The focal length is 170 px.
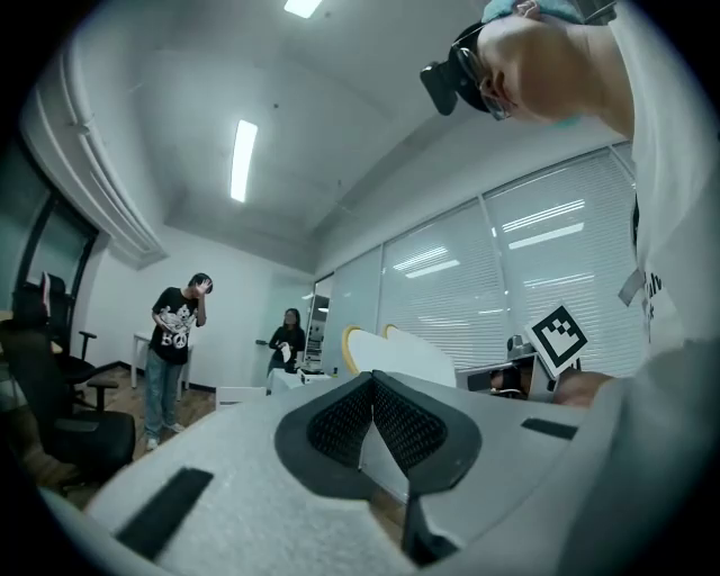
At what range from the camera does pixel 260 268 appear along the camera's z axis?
9.177 feet

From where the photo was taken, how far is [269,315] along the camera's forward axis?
2.73 metres

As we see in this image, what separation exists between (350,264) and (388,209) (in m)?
0.89

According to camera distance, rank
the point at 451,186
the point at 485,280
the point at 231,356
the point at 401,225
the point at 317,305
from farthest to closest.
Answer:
1. the point at 317,305
2. the point at 231,356
3. the point at 401,225
4. the point at 451,186
5. the point at 485,280

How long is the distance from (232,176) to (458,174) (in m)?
2.35

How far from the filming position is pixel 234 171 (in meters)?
1.36

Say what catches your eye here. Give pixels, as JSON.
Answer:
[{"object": "slippers", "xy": [397, 353]}]

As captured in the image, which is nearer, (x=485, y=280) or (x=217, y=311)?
(x=485, y=280)

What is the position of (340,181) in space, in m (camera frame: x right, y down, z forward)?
(-0.368, -1.577, 2.220)

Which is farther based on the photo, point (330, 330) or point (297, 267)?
point (297, 267)

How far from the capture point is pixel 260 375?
2422mm

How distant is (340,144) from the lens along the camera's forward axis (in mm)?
1663

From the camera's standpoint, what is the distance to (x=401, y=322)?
1.37 metres

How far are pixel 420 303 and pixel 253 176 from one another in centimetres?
293.2

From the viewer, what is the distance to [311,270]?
341.4cm

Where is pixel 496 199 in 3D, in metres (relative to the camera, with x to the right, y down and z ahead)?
(0.938, -0.644, 0.951)

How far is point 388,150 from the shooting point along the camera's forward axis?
1.67 meters

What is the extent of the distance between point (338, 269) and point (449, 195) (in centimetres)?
183.3
